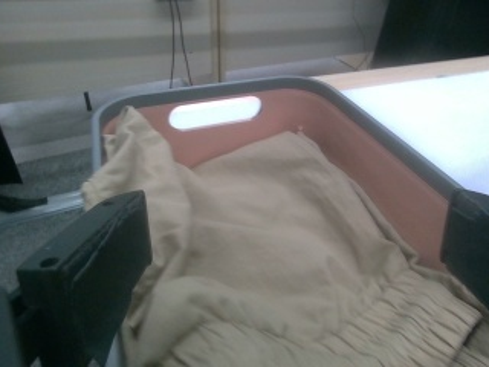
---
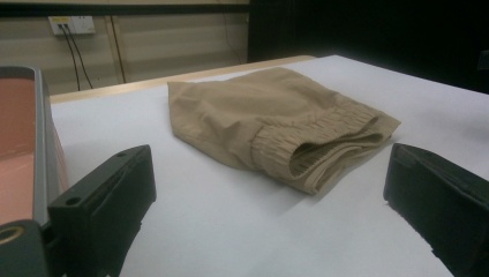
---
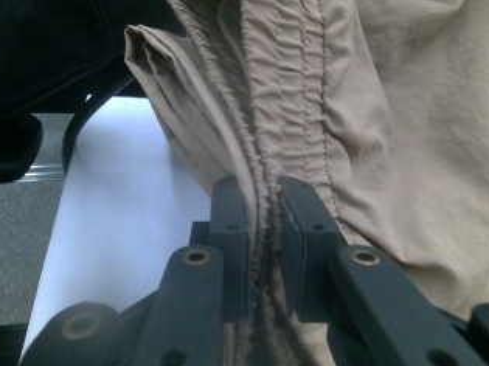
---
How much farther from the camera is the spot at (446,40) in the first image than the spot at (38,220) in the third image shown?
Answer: 13.9 inches.
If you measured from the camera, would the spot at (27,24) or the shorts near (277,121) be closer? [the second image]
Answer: The shorts near (277,121).
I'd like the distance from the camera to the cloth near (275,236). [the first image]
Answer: 9.4 inches.
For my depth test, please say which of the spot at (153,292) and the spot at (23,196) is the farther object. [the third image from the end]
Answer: The spot at (23,196).
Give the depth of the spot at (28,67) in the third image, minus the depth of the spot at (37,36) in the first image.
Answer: -37.3 inches.
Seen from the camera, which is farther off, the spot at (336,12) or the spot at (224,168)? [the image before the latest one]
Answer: The spot at (336,12).
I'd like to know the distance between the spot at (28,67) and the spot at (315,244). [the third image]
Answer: 9.7 inches.
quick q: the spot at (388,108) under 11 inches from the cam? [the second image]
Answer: No.
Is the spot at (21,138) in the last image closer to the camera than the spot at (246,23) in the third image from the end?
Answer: Yes.
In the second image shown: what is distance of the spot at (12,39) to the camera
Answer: 41.3 inches.
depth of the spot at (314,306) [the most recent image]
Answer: 3.1 inches.
